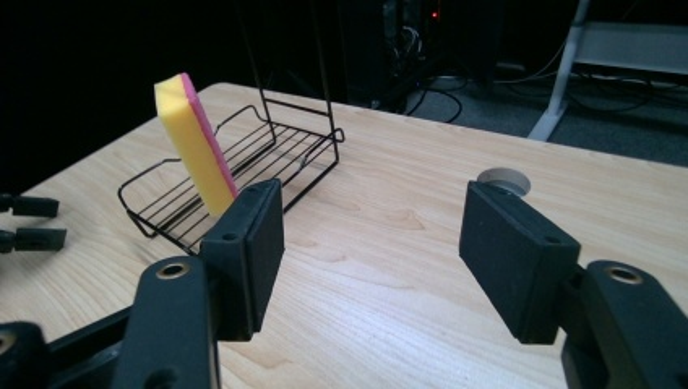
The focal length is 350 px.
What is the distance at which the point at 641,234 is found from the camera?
0.284 meters

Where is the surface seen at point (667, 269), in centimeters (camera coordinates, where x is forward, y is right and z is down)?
(25.8, 23.9, 5.6)

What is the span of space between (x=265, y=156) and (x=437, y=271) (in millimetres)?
267

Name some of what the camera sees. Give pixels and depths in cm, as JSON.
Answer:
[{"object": "sponge", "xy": [195, 146], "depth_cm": 27.9}]

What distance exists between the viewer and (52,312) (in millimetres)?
317

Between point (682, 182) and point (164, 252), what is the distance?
0.491m

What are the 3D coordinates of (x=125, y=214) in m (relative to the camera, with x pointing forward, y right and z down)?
(0.410, -0.254, 0.024)

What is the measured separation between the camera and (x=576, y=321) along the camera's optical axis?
67 mm

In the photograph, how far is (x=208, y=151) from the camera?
286mm

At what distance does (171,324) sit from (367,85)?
5.071 ft

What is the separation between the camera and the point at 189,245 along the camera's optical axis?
355 millimetres

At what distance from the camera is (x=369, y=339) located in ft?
0.831

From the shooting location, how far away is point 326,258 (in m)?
0.314

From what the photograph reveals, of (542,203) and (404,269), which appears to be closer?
(404,269)

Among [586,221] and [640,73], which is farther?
[640,73]

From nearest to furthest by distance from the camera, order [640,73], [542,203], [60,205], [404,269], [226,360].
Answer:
1. [226,360]
2. [404,269]
3. [542,203]
4. [60,205]
5. [640,73]

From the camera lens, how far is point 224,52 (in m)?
1.129

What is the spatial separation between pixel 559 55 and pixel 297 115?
5.293 feet
